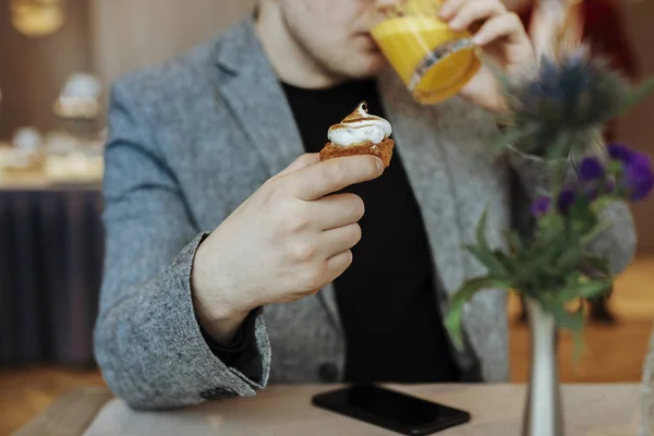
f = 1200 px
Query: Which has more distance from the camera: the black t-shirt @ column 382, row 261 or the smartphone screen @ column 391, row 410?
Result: The black t-shirt.
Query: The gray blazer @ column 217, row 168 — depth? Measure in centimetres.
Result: Roughly 121.7 centimetres.
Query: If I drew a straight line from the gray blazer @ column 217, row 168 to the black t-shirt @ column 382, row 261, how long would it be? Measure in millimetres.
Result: Roughly 197 millimetres.
